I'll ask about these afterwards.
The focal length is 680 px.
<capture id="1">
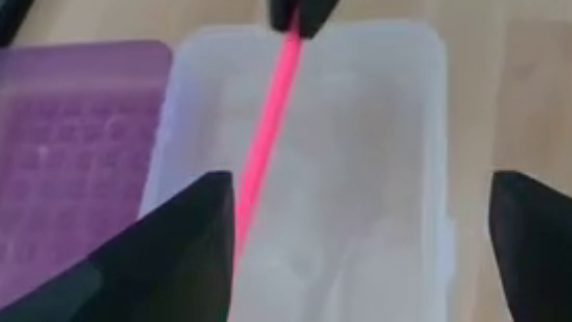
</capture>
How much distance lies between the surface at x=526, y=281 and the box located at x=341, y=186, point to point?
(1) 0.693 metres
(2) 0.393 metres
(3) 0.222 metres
3
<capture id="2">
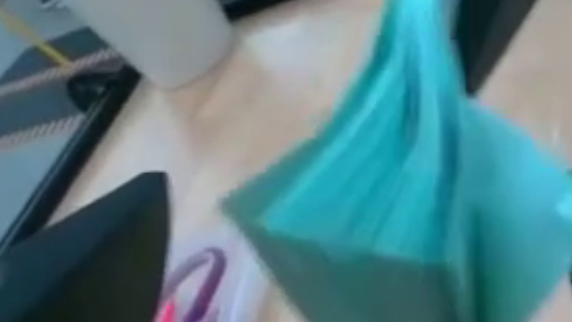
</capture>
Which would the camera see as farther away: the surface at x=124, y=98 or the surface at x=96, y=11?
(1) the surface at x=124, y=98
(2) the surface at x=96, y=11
1
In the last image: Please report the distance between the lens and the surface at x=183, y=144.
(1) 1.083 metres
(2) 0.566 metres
2
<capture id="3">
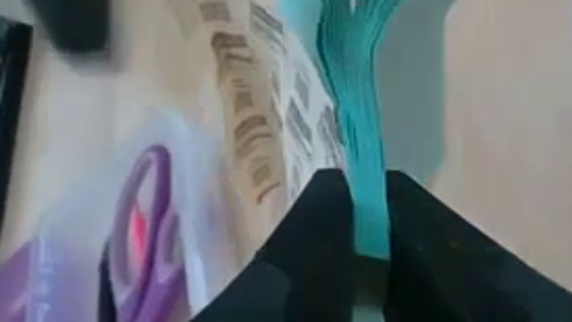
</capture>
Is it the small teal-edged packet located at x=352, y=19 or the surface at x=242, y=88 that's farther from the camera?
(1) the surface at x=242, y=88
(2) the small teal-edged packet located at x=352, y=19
1
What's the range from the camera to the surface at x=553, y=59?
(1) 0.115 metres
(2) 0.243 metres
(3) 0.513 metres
2
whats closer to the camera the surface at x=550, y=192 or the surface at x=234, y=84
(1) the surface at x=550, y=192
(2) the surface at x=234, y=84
1
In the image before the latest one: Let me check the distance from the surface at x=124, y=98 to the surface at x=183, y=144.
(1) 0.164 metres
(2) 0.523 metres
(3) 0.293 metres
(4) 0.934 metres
1
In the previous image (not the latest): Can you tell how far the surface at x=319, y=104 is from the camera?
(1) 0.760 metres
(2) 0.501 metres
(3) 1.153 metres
2
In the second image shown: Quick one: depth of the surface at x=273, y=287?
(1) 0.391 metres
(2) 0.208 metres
1
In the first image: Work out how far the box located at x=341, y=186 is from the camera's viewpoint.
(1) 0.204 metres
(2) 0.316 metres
2
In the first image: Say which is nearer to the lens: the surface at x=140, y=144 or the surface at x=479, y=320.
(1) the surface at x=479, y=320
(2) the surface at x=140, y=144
1
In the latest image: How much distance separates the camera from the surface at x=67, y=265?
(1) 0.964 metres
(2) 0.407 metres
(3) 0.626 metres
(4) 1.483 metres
2
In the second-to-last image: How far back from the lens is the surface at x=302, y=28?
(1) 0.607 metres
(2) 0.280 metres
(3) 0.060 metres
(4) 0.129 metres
1
